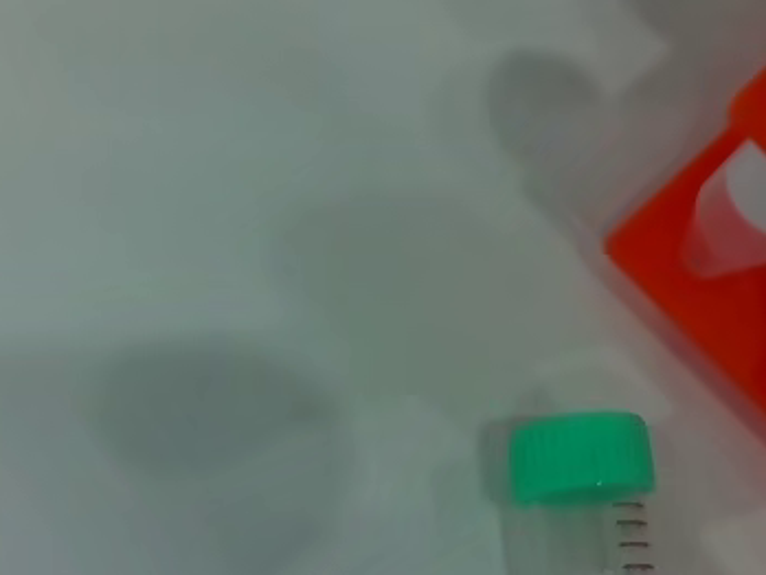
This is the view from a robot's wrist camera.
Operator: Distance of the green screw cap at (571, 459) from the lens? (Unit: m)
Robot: ~0.192 m
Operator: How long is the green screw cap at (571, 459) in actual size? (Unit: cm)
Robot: ~2.1 cm
